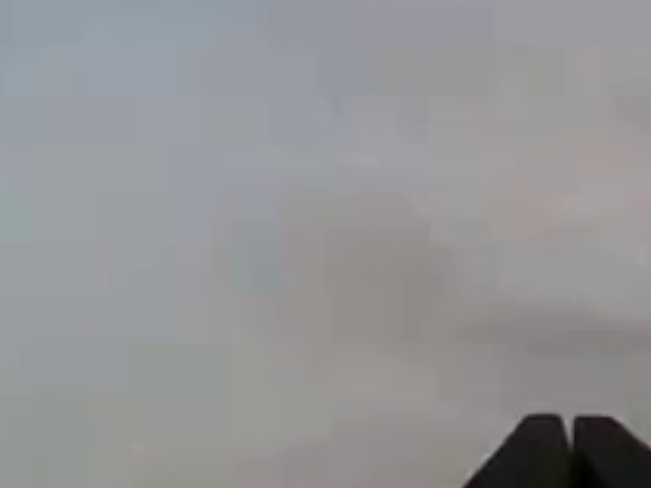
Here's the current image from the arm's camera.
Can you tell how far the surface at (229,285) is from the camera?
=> ~126 millimeters
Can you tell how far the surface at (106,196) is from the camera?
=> ~138 millimeters
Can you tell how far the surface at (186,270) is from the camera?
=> ~128 millimeters
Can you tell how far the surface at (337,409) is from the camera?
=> ~113 millimeters
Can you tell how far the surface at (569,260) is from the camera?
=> ~119 millimeters
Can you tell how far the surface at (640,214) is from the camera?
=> ~122 millimeters
